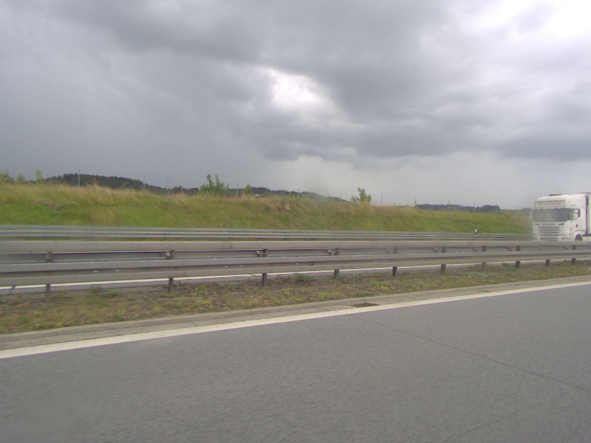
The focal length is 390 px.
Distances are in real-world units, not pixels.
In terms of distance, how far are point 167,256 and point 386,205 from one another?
31.6 m

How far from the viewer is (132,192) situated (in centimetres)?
2468

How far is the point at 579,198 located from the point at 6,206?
37286 millimetres

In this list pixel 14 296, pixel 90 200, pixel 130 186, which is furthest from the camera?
pixel 130 186

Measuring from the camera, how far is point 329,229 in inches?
1150

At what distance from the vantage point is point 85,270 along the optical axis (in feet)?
19.9

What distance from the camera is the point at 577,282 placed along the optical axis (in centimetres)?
1096

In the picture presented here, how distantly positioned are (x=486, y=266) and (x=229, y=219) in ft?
56.8

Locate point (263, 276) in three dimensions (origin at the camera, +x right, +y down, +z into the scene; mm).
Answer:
(-692, 1126, 8207)

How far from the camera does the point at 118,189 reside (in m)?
24.1

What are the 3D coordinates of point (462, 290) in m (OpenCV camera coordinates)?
(3.89, 1.55, 9.26)

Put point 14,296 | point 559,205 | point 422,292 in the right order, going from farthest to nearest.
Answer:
point 559,205 > point 422,292 > point 14,296

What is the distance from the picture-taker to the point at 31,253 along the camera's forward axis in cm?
615

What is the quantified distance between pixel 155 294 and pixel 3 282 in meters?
2.26

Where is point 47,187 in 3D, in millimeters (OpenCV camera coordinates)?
(-14705, -1972, 22069)

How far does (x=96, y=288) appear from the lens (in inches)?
264

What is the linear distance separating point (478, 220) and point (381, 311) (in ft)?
130

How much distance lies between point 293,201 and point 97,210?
14.7 meters

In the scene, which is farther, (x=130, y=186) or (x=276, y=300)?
(x=130, y=186)

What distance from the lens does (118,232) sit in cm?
2016

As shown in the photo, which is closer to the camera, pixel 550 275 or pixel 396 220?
pixel 550 275

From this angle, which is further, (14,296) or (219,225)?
(219,225)

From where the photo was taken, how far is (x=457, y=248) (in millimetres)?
12134
